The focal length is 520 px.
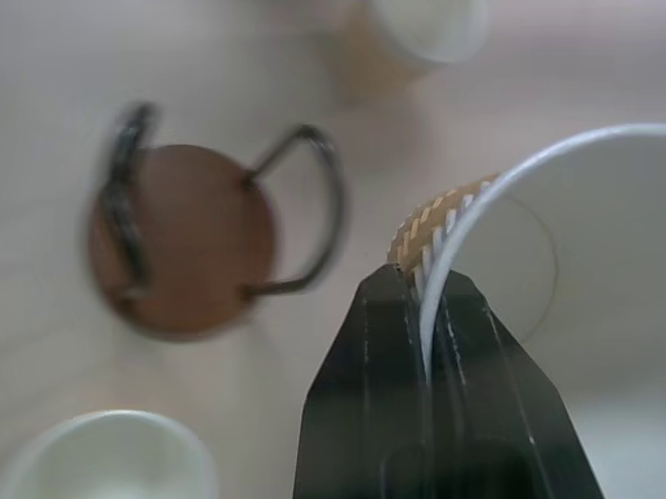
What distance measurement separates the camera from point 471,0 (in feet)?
0.977

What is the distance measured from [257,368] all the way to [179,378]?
43mm

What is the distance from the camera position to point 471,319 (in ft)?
0.228

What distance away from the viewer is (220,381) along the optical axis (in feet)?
0.949

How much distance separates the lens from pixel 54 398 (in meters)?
0.255

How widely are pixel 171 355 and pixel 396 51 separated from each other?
204mm

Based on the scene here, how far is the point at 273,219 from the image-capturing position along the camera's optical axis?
31.1 centimetres

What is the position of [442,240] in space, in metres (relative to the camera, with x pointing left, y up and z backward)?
(-0.017, 0.001, -0.078)

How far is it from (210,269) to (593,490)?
0.254 meters

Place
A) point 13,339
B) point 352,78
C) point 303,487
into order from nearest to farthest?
point 303,487, point 13,339, point 352,78

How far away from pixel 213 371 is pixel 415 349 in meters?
0.242

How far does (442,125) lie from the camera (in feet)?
1.242

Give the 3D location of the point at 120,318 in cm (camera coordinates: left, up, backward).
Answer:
(11.0, -3.6, -27.2)

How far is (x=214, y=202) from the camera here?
0.295 meters

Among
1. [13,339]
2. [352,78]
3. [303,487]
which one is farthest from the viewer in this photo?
[352,78]

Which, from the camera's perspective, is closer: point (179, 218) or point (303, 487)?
point (303, 487)

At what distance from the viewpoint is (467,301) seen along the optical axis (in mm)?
73

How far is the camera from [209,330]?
287 mm

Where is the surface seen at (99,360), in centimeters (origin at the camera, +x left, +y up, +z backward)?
(11.7, -5.6, -26.6)

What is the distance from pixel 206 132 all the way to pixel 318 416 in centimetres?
26.7

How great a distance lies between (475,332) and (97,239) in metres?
0.245

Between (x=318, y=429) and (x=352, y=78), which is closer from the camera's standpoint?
(x=318, y=429)

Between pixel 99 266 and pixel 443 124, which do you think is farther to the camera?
pixel 443 124
